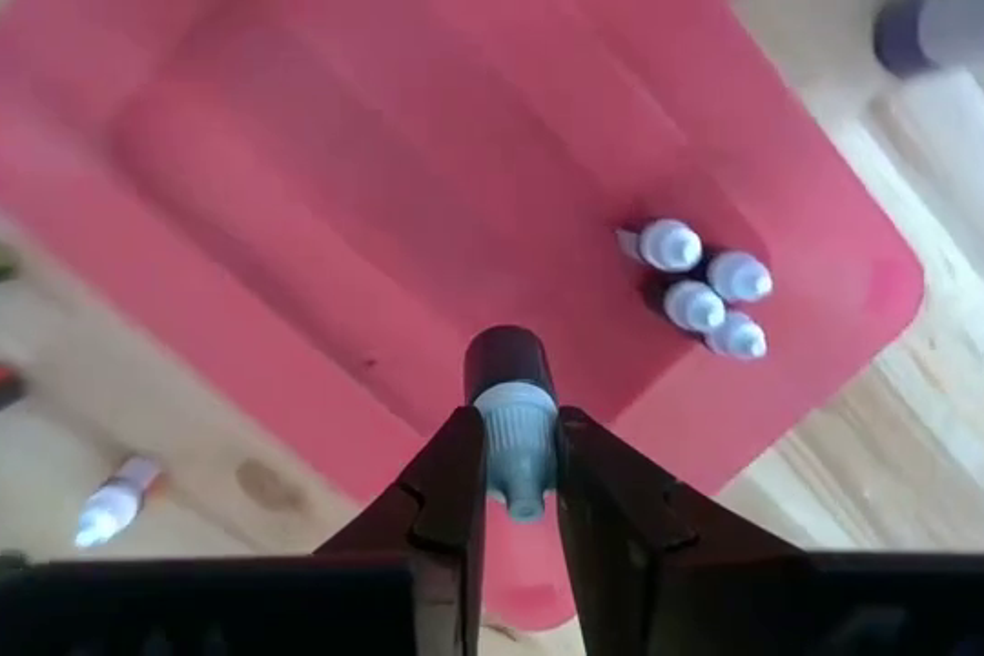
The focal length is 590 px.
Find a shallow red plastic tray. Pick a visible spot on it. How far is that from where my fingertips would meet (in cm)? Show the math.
Where the fingertips would meet: pixel (522, 432), depth ~ 10.9 cm
Shallow red plastic tray: pixel (334, 175), depth ~ 23.2 cm
Forward = object depth - fingertip depth = 23.2 - 10.9 = 12.3 cm
Right of the fingertips ~ -6.2 cm
Down from the fingertips ~ -8.0 cm
Distance = sqrt(forward**2 + right**2 + down**2) = sqrt(12.3**2 + (-6.2)**2 + (-8.0)**2) = 15.9 cm
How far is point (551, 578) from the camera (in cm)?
22.3
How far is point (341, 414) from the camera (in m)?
0.258
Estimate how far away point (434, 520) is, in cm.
6.5
